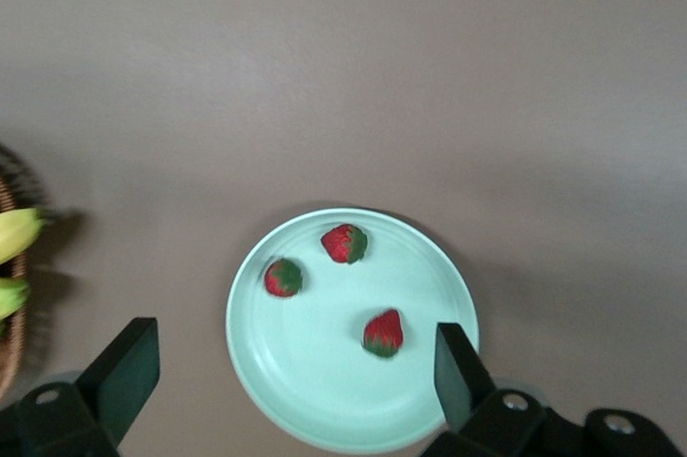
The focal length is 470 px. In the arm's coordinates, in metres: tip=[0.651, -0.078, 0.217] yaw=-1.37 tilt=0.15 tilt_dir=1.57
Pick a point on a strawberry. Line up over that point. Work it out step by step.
Strawberry: pixel (343, 241)
Where the gripper would land: (353, 237)
Offset right in the image ≈ -0.006 m
Offset up in the image ≈ -0.002 m
Image right, in the arm's axes = (cos(yaw), sin(yaw)) = (cos(-1.37), sin(-1.37)) = (0.199, -0.980)
Image up, in the arm's axes = (-sin(yaw), cos(yaw)) = (0.980, 0.199)
Move = offset right · image right + offset up · image up = -0.006 · (0.199, -0.980) + (-0.002) · (0.980, 0.199) = (-0.003, 0.005) m
New position = tip + move = (0.651, -0.078) + (-0.003, 0.005) = (0.648, -0.073) m
Length of the move = √((-0.003)² + 0.005²) = 0.006 m
Lined up to begin with (within 0.02 m)? 0.006 < 0.02, so yes
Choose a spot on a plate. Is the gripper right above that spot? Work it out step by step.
Plate: pixel (343, 399)
Where the gripper would land: (353, 237)
Offset right in the image ≈ -0.012 m
Offset up in the image ≈ -0.141 m
Image right, in the arm's axes = (cos(yaw), sin(yaw)) = (cos(-1.37), sin(-1.37)) = (0.199, -0.980)
Image up, in the arm's axes = (-sin(yaw), cos(yaw)) = (0.980, 0.199)
Move = offset right · image right + offset up · image up = -0.012 · (0.199, -0.980) + (-0.141) · (0.980, 0.199) = (-0.141, -0.016) m
New position = tip + move = (0.651, -0.078) + (-0.141, -0.016) = (0.510, -0.094) m
Length of the move = √((-0.141)² + (-0.016)²) = 0.142 m
Lined up (within 0.02 m)? 0.142 ≥ 0.02, so no
